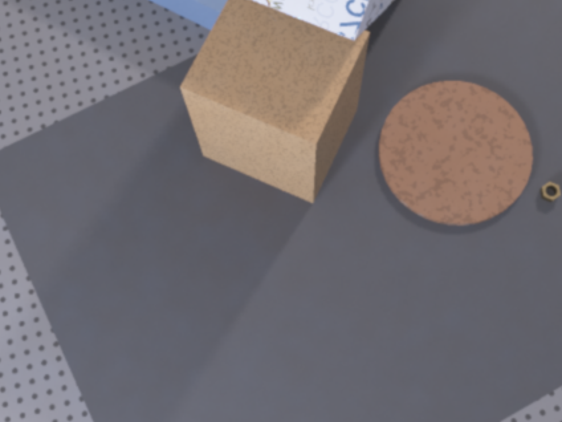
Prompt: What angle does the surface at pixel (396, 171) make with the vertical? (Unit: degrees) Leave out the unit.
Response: 90

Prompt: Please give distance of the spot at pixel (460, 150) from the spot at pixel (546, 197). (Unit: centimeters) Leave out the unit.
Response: 5.5

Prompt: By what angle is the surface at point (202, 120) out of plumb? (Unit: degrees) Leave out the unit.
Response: 0

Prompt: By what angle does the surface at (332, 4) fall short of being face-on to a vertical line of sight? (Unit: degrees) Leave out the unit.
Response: 46

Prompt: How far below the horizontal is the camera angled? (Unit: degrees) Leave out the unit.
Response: 73

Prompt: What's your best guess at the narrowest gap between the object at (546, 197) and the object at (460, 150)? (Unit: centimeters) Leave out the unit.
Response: 0.9

